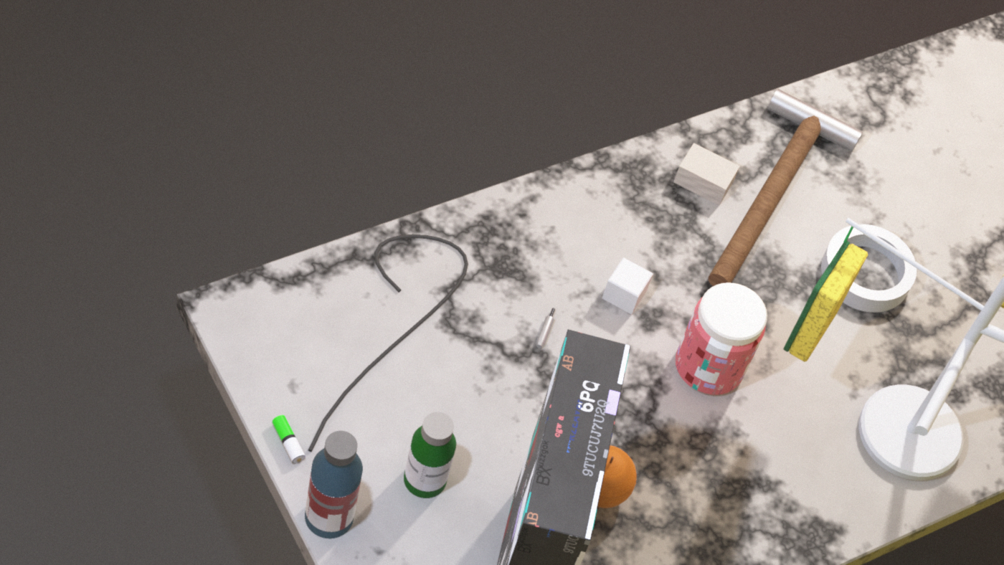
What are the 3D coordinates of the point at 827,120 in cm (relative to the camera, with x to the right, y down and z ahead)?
(37.7, -18.7, 228.5)

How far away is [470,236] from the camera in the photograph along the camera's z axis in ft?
7.051

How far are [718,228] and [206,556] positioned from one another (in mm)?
850

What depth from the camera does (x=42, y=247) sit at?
9.254 feet

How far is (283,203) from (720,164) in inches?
35.75

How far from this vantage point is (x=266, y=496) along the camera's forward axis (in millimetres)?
2654

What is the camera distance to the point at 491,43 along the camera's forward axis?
10.375ft

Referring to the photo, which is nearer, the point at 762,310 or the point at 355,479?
the point at 355,479

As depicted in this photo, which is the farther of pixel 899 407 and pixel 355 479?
pixel 899 407

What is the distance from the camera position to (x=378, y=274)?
6.900 ft

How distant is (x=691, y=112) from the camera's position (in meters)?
3.144

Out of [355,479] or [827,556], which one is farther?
[827,556]

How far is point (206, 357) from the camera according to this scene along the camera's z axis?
203.0 centimetres

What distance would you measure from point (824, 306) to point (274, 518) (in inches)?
39.44

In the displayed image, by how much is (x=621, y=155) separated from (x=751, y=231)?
178 millimetres

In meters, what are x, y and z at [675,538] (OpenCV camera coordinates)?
(0.174, 0.257, 1.980)

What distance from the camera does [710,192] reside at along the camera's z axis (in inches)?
87.23

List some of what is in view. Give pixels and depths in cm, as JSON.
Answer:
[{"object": "plug", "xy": [545, 330], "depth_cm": 208.4}, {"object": "block", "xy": [627, 285], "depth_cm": 209.9}]
